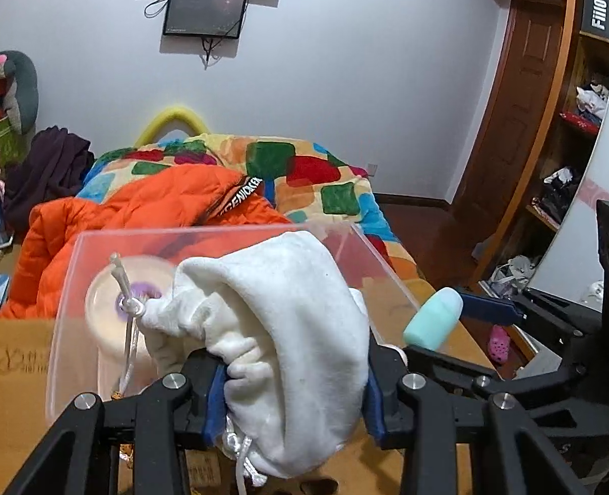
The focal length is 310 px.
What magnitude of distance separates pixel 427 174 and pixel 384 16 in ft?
4.157

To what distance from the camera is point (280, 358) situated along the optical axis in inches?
3.27

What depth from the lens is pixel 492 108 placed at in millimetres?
1847

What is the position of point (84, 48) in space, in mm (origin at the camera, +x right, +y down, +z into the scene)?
(-1133, -1032, 1044)

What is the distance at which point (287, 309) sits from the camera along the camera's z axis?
0.278ft

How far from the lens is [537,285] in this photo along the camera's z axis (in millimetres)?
1106

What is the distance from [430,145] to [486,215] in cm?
67.0

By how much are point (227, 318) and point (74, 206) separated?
39.8 centimetres

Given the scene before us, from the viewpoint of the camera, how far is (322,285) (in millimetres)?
94

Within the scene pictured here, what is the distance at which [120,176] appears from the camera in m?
0.683

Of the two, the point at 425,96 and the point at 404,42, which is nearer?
the point at 404,42

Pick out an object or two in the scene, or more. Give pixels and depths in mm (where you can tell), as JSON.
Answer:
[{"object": "clear plastic box", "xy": [215, 241]}, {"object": "round cream disc", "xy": [114, 300], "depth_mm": 147}, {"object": "white drawstring pouch", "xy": [290, 337], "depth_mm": 84}]

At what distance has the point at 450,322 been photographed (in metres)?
0.164

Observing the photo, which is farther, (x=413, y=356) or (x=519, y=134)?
(x=519, y=134)

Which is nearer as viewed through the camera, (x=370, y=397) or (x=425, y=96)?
(x=370, y=397)

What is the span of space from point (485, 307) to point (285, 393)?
0.165 m

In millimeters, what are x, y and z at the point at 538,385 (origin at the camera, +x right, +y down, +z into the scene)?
(108, 63, 102)

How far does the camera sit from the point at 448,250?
6.253 ft
